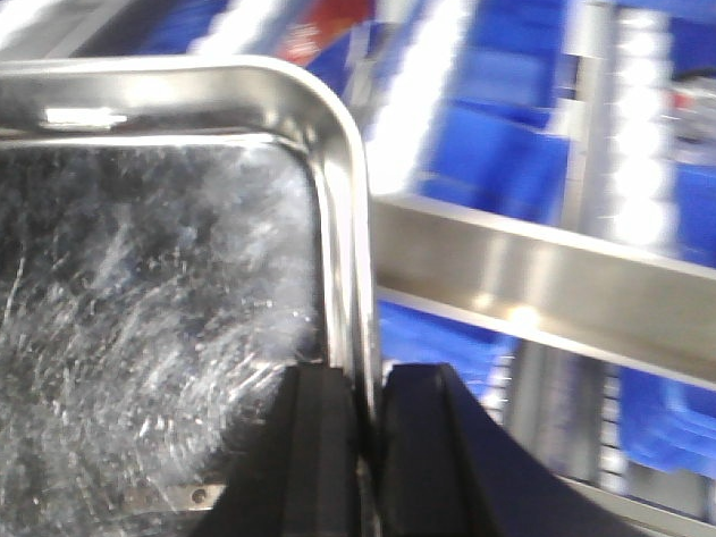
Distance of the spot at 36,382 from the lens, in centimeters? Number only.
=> 15
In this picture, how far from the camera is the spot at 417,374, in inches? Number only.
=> 4
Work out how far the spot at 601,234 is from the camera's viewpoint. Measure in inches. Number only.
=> 12
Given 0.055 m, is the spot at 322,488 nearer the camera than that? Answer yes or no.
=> No.
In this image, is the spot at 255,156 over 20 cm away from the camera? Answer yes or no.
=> No.
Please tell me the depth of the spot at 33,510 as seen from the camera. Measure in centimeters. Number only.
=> 14
